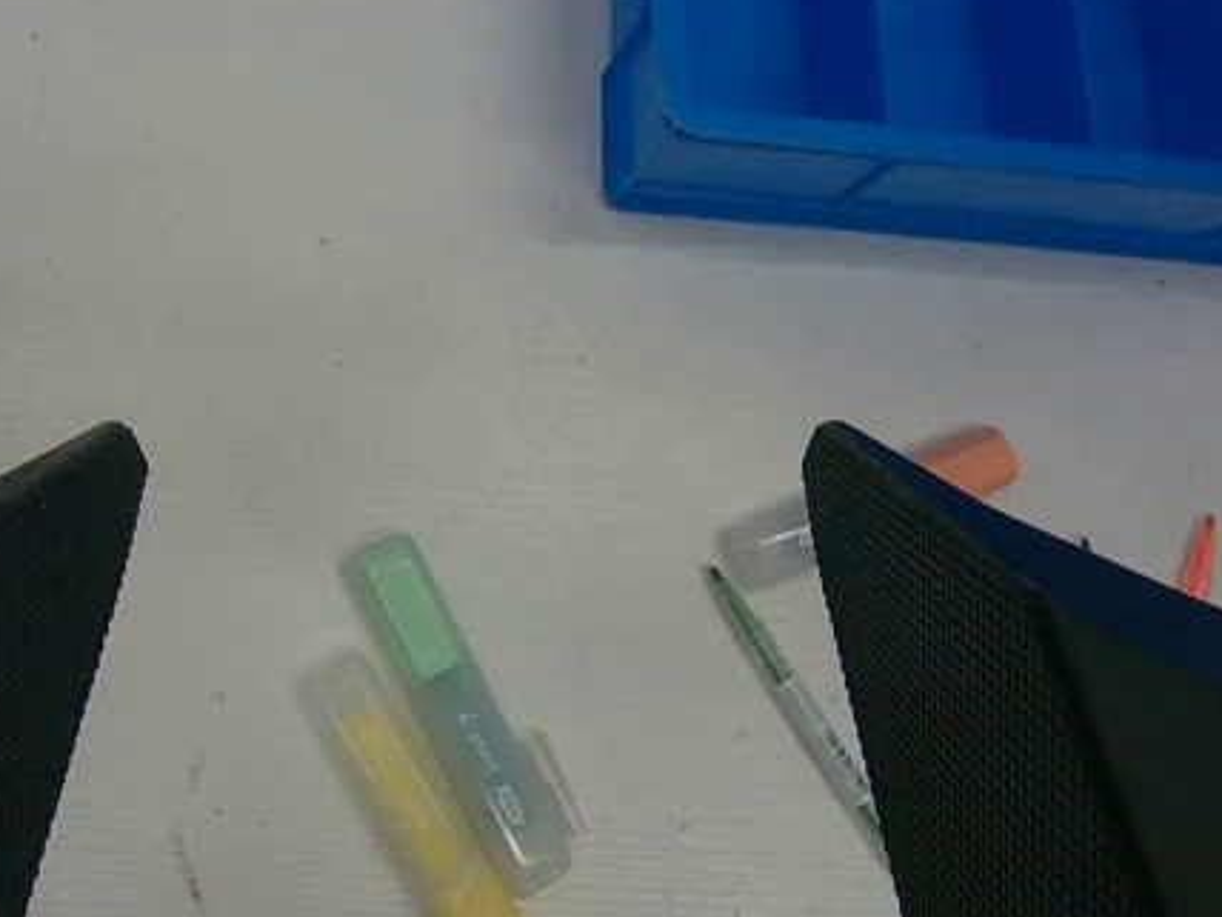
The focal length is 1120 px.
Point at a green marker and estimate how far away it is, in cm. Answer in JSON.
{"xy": [512, 804], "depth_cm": 35.4}
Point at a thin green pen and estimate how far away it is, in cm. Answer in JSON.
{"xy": [798, 704], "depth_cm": 38.2}
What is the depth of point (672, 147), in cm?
35.6
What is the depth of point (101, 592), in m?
0.13
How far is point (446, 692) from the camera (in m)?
0.35
